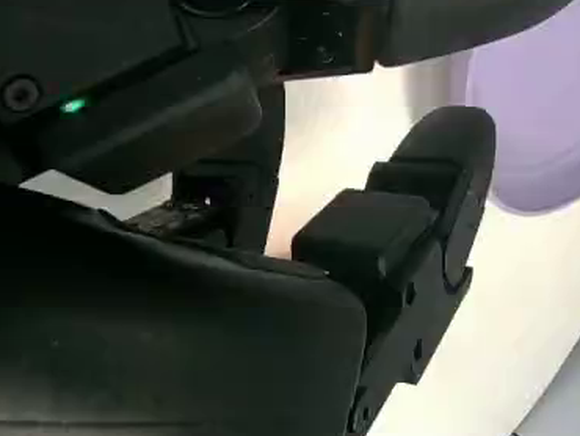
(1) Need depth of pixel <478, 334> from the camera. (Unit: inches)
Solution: 16.2 inches
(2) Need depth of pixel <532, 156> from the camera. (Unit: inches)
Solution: 12.5 inches
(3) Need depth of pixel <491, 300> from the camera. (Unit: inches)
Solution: 15.6 inches
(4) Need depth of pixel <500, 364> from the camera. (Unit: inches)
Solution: 18.2 inches
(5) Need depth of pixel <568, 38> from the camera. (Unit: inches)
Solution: 11.4 inches
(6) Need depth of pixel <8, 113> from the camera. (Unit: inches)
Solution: 2.7 inches
